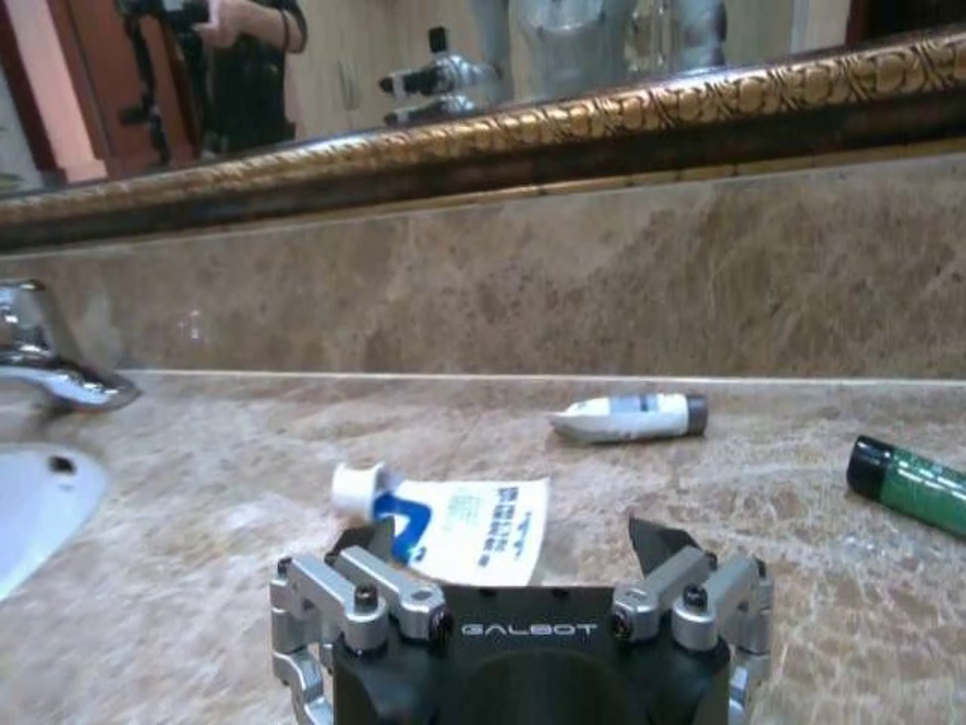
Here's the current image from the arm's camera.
Give me the longest visible dimension of the small white tube seen at (627, 414). In cm, please. A rough figure will do. Spell it out.
Answer:
Eleven centimetres
Which one's further back, the green tube seen at (906, 479) or the small white tube seen at (627, 414)?
Answer:
The small white tube
